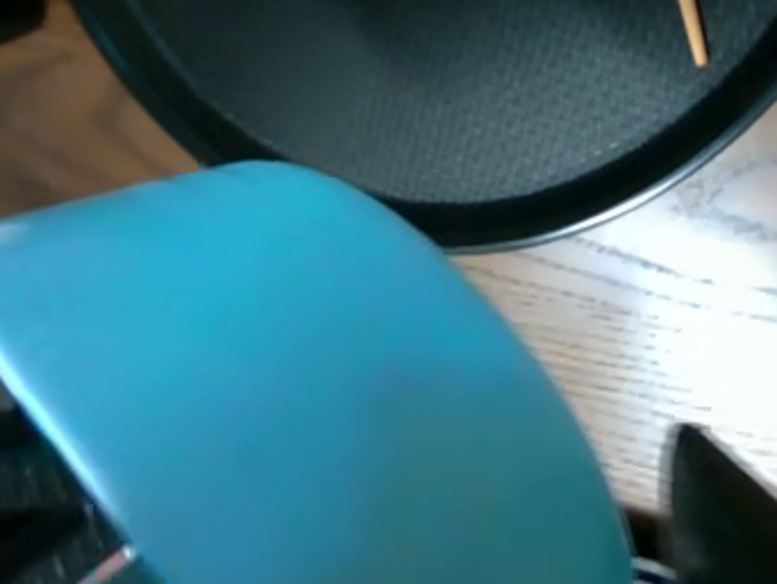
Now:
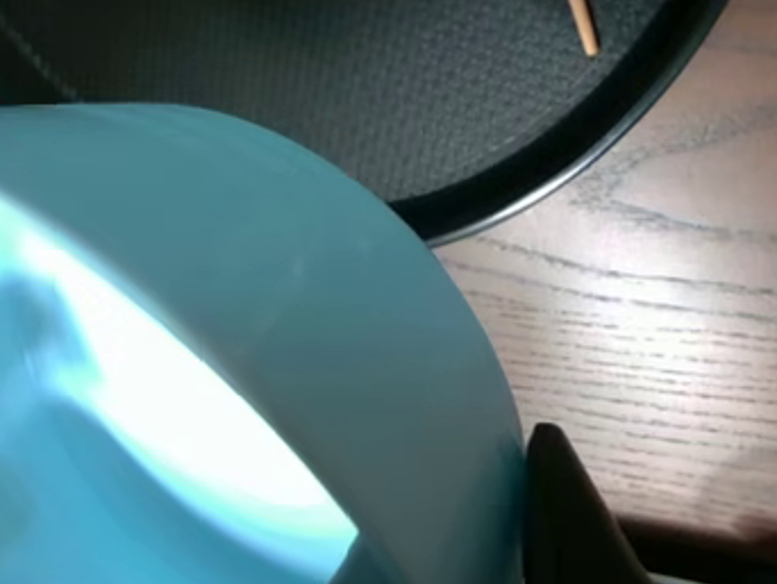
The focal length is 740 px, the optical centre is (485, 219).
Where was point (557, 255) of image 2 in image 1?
[653, 260]
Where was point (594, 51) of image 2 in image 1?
[703, 61]
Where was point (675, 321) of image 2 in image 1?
[768, 332]
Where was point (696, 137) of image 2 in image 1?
out of view
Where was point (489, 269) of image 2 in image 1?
[584, 270]
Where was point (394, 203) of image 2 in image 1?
[496, 202]
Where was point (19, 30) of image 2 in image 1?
[156, 27]
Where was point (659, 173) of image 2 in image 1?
[763, 184]
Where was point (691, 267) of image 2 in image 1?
out of view
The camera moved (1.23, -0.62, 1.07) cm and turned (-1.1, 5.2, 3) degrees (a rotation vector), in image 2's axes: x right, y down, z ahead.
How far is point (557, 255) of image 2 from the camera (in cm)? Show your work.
Same point in image 1: (653, 260)
Lens distortion: small
Without the rotation = (653, 260) rotated by (1.1, -5.2, -3) degrees = (585, 238)
Parallax in x = 585 - 557 = 28 px
Pixels from centre = 585 - 485 = 100 px
Depth = (focal length * move right - pixels from centre * move ahead) / parallax = (740 * 1.23 - 100 * 1.07) / 28 = (910.2 - 107) / 28 = 803.2 / 28 = 28.7 cm
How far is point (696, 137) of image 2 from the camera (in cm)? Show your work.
Same point in image 1: out of view, so can't triangulate
Depth ≈ 25.2 cm
